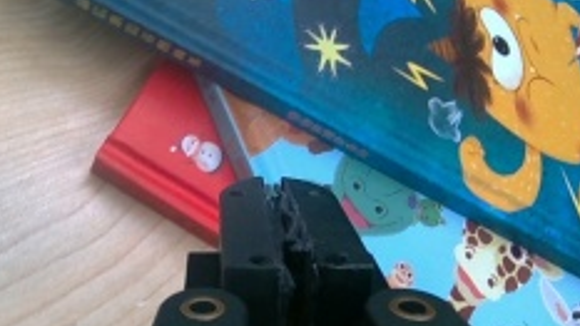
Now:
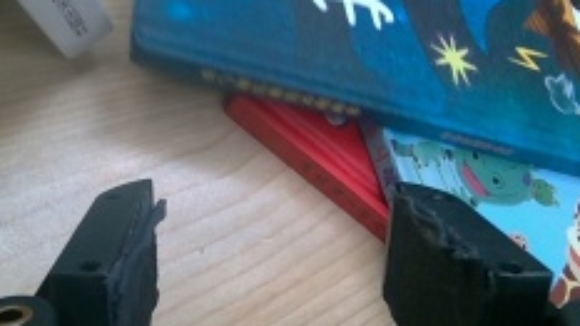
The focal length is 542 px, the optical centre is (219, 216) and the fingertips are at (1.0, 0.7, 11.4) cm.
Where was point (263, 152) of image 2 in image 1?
[134, 207]
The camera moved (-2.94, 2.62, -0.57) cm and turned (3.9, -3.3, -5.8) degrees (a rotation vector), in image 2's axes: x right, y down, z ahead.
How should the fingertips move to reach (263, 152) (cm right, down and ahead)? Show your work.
In image 1: (134, 207)
Lens distortion: small
Without the rotation = (134, 207) rotated by (-3.9, 3.3, 5.8) degrees = (165, 237)
Shift in x = 165 − 263 = -98 px
Pixels from centre = 165 − 219 = -54 px
Depth = (focal length × move right − pixels from centre × move ahead) ÷ shift = (542 × (-2.94) − (-54) × (-0.57)) ÷ (-98) = (-1593.48 − 30.78) ÷ (-98) = -1624.26 ÷ (-98) = 16.6 cm
Right of the camera = (x − centre x) × depth ÷ focal length = (263 − 219) × 16.6 ÷ 542 = 1.3 cm
Down from the camera = (y − centre y) × depth ÷ focal length = (152 − 216) × 16.6 ÷ 542 = -2.0 cm
From the fingertips = (right, down, depth) − fingertips = (1.3, -2.0, 16.6) − (1.0, 0.7, 11.4) = (0.3, -2.7, 5.2) cm
Between the fingers? no
